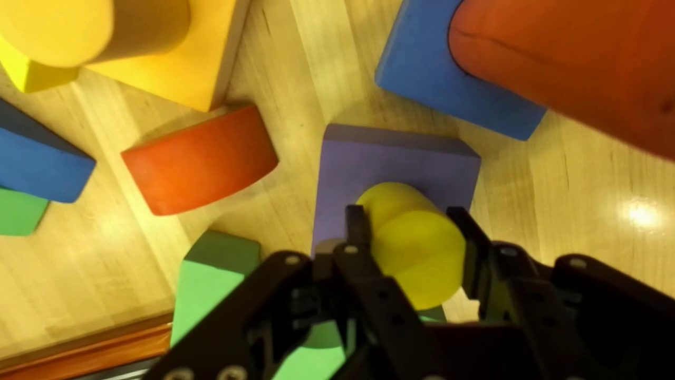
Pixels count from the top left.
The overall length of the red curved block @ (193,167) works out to 7.2 cm.
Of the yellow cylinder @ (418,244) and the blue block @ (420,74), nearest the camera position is the yellow cylinder.
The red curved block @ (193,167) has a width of 3.7 cm.
